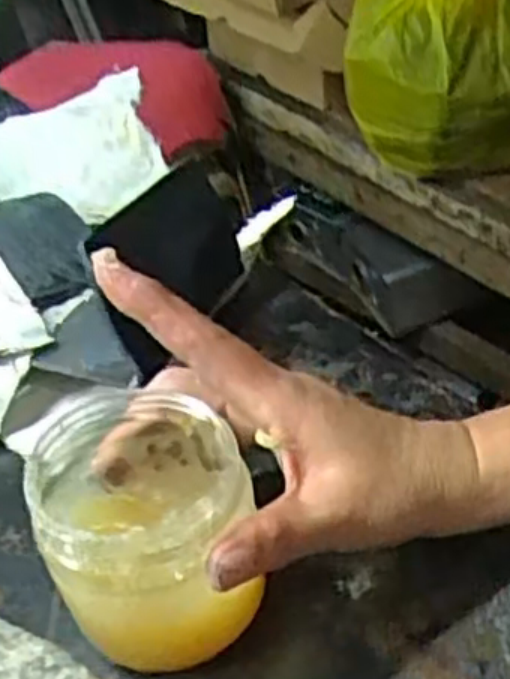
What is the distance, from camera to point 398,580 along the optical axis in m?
0.358

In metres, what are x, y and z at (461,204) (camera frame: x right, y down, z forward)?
(0.239, -0.152, 1.085)

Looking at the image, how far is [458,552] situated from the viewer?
368 mm

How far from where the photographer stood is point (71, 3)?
71.80 inches

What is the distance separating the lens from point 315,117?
129.2 centimetres

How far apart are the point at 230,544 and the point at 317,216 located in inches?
43.32

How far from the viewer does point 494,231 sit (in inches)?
41.46

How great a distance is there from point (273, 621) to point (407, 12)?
0.802m

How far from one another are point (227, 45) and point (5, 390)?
0.921 m

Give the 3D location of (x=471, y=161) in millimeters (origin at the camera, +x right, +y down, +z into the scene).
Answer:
(245, -196, 1063)

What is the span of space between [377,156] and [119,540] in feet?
3.065

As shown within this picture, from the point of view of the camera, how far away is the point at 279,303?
516 millimetres

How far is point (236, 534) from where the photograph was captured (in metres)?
0.301

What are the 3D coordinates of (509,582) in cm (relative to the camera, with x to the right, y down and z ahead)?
(10.0, 9.5, 34.7)

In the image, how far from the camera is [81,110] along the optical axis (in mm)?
689

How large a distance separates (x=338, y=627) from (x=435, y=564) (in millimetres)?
49

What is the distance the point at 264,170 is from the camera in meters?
1.301
